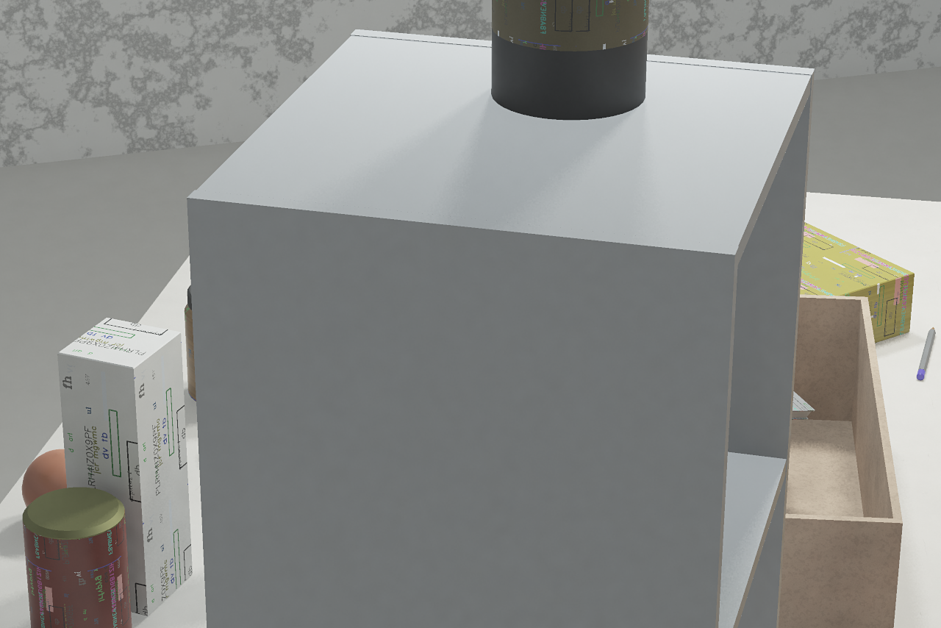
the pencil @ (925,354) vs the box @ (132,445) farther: the pencil
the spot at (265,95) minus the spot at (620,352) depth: 4.11 meters
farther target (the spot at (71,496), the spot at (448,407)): the spot at (71,496)
